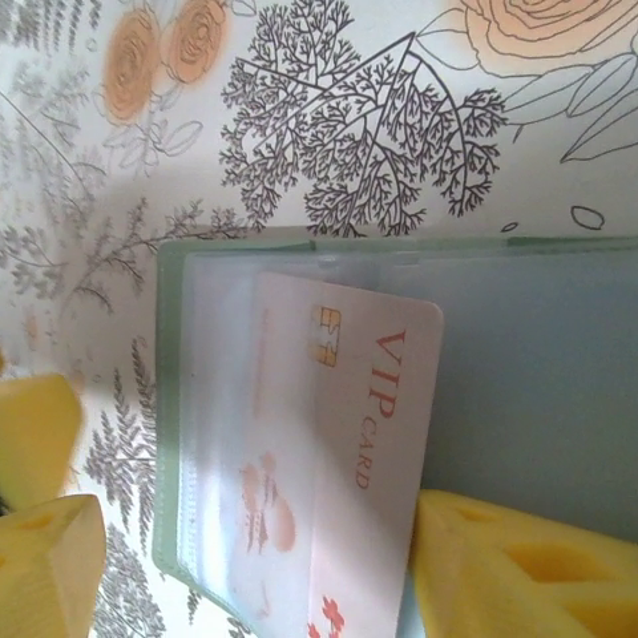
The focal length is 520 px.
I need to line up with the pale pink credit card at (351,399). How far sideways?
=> right by 0.7 inches
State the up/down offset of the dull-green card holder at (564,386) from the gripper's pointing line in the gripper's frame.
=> up by 1.1 inches
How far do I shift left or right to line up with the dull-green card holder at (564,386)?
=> right by 1.9 inches
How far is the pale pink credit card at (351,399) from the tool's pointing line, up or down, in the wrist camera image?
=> up by 0.7 inches
